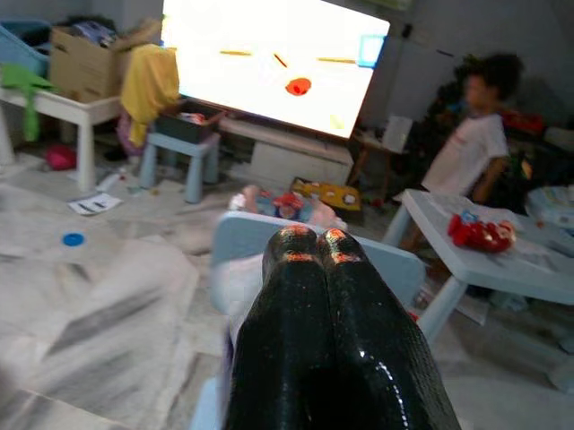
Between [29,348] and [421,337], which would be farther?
[29,348]

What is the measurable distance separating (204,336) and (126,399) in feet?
0.875

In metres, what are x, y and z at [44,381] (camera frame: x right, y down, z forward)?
(-0.594, 0.407, 0.877)

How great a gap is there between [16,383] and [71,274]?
0.372m

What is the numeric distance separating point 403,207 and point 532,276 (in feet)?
1.559

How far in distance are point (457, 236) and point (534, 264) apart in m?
0.252

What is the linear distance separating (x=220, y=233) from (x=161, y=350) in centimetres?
62.4

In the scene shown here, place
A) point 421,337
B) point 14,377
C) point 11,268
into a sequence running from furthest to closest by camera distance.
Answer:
point 11,268 > point 14,377 > point 421,337

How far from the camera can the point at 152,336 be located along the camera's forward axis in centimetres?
104.5

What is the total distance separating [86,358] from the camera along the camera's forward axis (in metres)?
0.943

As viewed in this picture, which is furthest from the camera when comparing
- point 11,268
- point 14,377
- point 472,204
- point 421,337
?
point 472,204

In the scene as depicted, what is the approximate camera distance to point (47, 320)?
39.55 inches

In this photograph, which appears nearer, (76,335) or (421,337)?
(421,337)

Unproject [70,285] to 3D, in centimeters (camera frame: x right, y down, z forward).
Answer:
(-68.2, 22.5, 112.5)

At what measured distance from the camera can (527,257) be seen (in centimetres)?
112.1

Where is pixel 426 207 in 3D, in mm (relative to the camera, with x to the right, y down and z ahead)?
(470, -19, 1266)

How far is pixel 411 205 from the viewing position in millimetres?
1298

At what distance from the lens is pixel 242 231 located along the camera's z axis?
0.563m

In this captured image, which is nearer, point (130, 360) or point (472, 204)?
point (130, 360)

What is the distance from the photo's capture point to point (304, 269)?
7.4cm

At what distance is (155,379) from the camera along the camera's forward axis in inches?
37.05

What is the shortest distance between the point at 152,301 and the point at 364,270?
1201mm

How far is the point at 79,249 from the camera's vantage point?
1268mm
